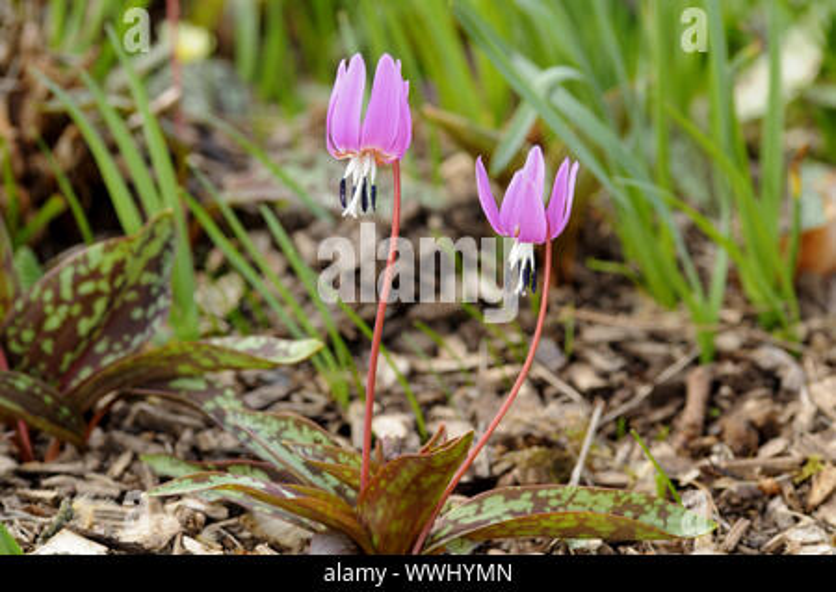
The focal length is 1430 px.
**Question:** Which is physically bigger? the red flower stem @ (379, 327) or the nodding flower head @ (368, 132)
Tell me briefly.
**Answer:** the red flower stem

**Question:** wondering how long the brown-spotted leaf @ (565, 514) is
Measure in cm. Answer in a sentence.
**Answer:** It measures roughly 9.3 cm.

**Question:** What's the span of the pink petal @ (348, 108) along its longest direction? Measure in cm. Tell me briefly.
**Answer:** Looks like 3.0 cm.

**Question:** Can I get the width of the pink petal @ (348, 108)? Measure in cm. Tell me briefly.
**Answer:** Close to 0.9 cm.

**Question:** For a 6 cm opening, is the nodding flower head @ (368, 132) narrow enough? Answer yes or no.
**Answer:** yes

